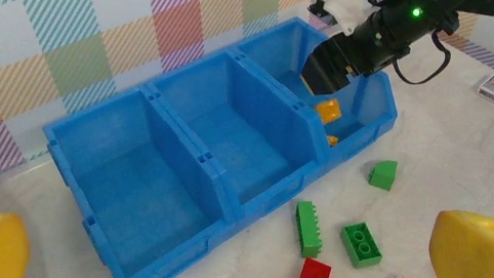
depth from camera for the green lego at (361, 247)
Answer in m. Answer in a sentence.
From the viewpoint of this photo, the green lego at (361, 247) is 0.500 metres away.
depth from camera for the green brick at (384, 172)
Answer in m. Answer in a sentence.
From the viewpoint of this photo, the green brick at (384, 172) is 0.567 metres away.
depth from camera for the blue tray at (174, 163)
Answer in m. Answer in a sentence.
From the viewpoint of this photo, the blue tray at (174, 163) is 0.590 metres away.
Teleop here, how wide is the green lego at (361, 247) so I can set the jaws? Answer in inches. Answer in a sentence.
The green lego at (361, 247) is roughly 1.5 inches across.
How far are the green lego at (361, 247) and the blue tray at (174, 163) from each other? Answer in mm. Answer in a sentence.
The estimated distance from the blue tray at (174, 163) to the green lego at (361, 247) is 274 millimetres.
